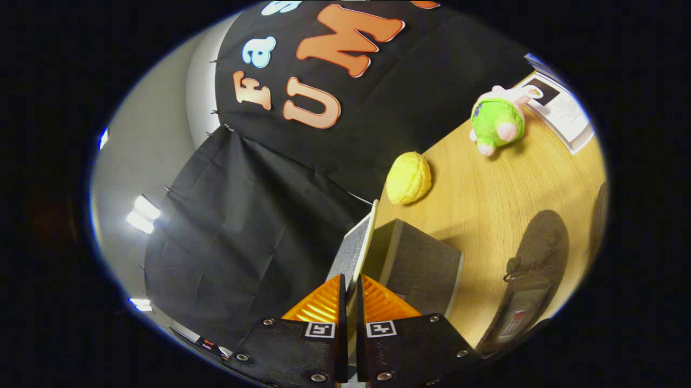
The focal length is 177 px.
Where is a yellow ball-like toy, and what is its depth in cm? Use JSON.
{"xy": [408, 178], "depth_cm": 45.9}
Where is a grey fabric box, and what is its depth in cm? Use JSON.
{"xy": [418, 264], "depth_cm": 19.8}
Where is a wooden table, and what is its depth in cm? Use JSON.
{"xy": [486, 188], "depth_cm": 29.2}
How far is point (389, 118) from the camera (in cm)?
62.8
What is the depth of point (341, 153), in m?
0.930
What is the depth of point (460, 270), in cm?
24.6
